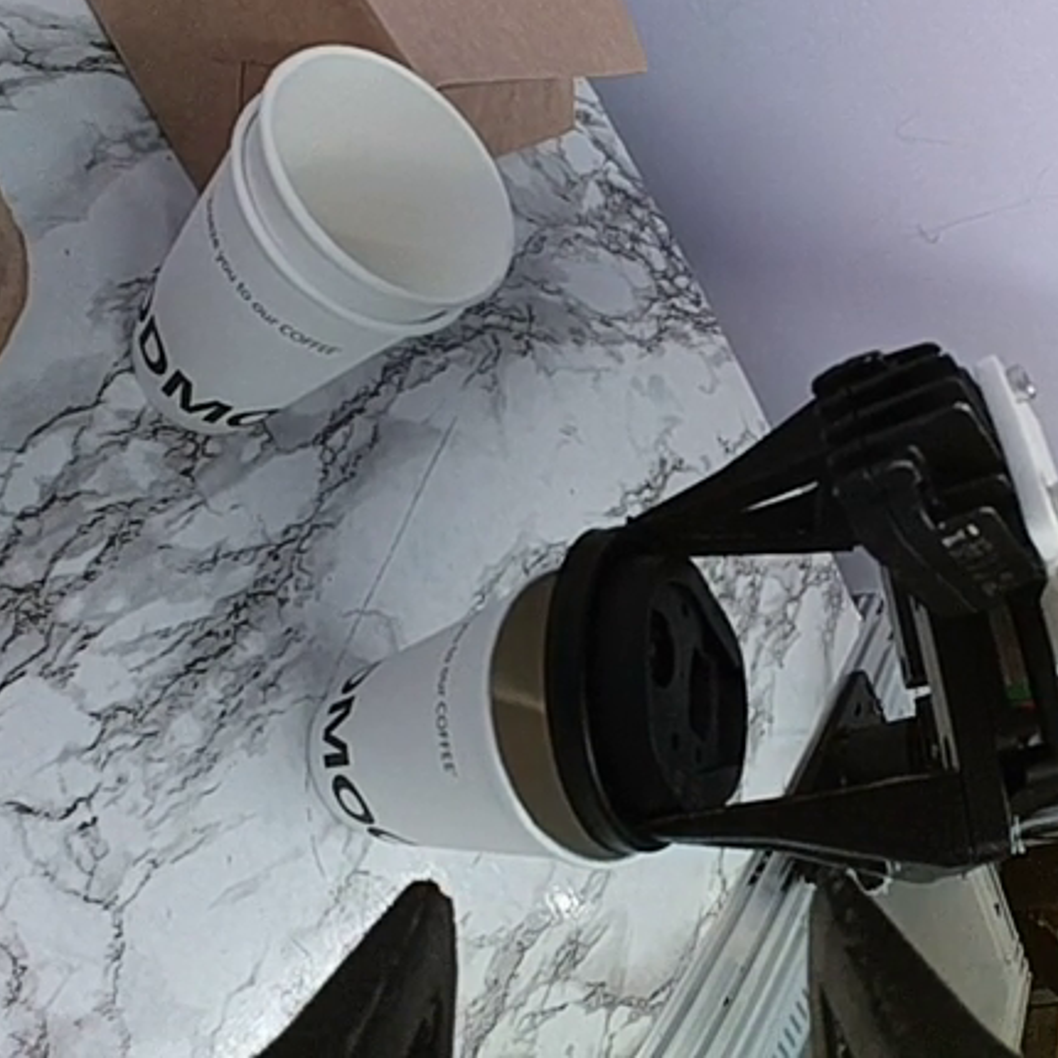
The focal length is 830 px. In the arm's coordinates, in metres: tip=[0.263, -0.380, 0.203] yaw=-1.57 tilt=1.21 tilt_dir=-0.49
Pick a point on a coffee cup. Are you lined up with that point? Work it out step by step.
Coffee cup: pixel (414, 739)
Where the gripper would land if lowered straight down: (124, 883)
Gap right in the picture ≈ 0.052 m
Gap up in the picture ≈ 0.050 m
Picture right, in the arm's axes = (cos(yaw), sin(yaw)) = (cos(-1.57), sin(-1.57)) = (0.001, -1.000)
Picture up, in the arm's axes = (-sin(yaw), cos(yaw)) = (1.000, 0.001)
Move = gap right × picture right + gap up × picture up = 0.052 × (0.001, -1.000) + 0.050 × (1.000, 0.001) = (0.050, -0.052) m
Target = tip + move = (0.263, -0.380) + (0.050, -0.052) = (0.313, -0.432) m
Length of the move = √(0.050² + (-0.052)²) = 0.072 m
Lined up (within 0.02 m)? 0.072 ≥ 0.02, so no
